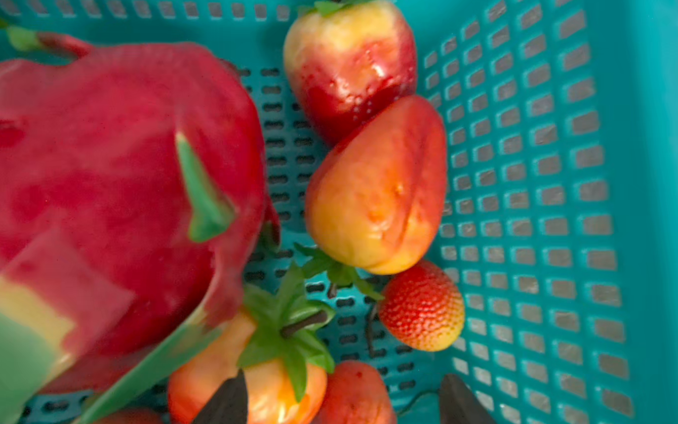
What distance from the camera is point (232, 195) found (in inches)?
3.82

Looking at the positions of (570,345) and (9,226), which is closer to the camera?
(9,226)

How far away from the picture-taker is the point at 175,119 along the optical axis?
0.089 meters

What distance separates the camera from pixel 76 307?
75 millimetres

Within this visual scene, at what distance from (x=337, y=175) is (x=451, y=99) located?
3.00 inches

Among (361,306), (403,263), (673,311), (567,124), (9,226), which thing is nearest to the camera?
(9,226)

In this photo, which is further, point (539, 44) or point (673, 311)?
point (539, 44)

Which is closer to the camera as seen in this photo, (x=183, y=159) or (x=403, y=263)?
(x=183, y=159)

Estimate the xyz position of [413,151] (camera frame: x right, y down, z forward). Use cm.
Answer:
(3.0, -2.2, 13.3)

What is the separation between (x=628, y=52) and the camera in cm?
9.9

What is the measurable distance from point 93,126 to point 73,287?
0.117 ft

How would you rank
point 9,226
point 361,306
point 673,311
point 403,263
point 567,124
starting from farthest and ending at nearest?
point 361,306, point 403,263, point 567,124, point 673,311, point 9,226

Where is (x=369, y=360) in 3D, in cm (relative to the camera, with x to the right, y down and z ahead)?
(1.7, 7.5, 18.3)

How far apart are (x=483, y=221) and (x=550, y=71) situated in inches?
2.44

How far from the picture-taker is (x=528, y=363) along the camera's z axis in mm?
137

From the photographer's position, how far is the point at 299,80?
145 millimetres

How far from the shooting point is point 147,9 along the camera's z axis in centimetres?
15.0

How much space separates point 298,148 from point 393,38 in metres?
0.070

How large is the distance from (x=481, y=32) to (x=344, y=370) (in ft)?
0.504

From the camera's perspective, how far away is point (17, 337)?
0.072m

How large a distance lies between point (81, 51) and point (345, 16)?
0.305ft

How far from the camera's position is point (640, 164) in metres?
0.100

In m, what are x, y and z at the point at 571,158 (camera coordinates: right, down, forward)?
(0.082, -0.018, 0.118)
